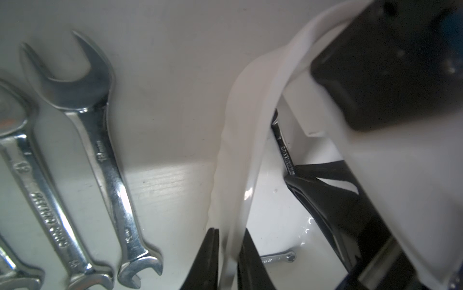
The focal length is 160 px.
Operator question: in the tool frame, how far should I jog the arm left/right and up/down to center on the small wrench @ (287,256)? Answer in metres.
Move 0.071 metres right and 0.119 metres down.

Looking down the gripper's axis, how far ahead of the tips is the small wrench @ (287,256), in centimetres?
About 5.7 centimetres.

